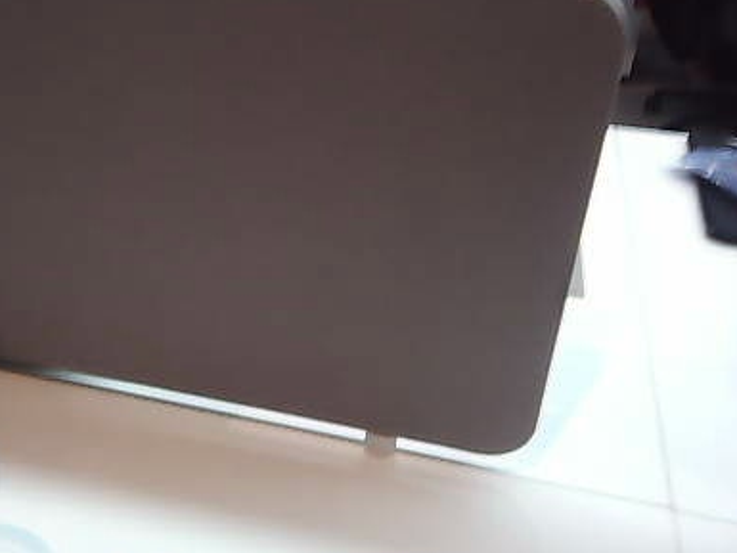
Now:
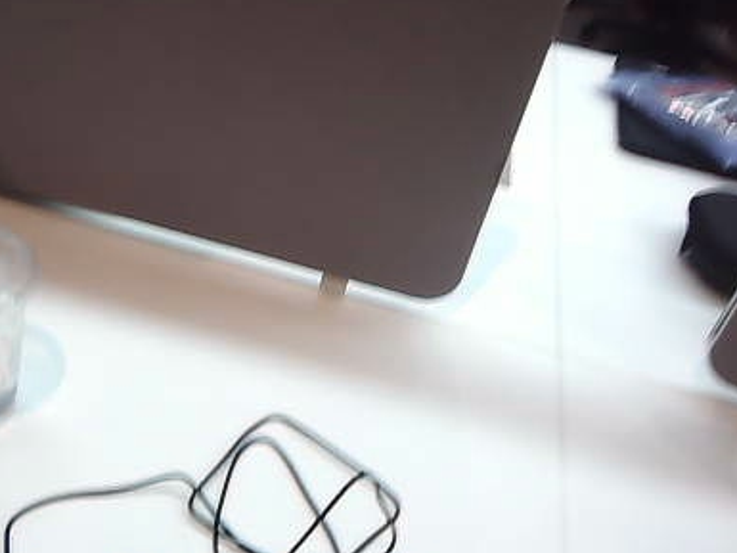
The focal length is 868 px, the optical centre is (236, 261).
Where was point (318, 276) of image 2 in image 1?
[362, 432]
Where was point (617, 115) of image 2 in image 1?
[700, 201]
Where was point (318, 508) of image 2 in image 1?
out of view
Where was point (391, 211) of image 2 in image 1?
[436, 352]
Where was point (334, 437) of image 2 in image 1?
out of view
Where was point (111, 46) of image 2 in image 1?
[92, 195]
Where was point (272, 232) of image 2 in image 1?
[300, 386]
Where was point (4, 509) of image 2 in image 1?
out of view
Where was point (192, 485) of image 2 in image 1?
out of view
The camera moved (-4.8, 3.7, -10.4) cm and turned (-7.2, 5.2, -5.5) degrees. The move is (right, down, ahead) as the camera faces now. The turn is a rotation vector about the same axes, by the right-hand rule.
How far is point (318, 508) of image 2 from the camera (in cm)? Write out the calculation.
In image 1: out of view, so can't triangulate
Depth ≈ 59.1 cm
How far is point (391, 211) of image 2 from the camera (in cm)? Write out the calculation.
In image 1: (436, 352)
Lens distortion: small
With the camera's turn undone = (436, 352) rotated by (7.2, -5.2, 5.5) degrees = (349, 257)
Disparity in y = 257 - 211 = 46 px
Pixels from centre = 257 - 261 = -4 px
Depth = (focal length × move down - pixels from centre × move ahead) / disparity = (868 × 3.7 - (-4) × (-10.4)) / 46 = (3211.6 - 41.6) / 46 = 3170 / 46 = 68.9 cm
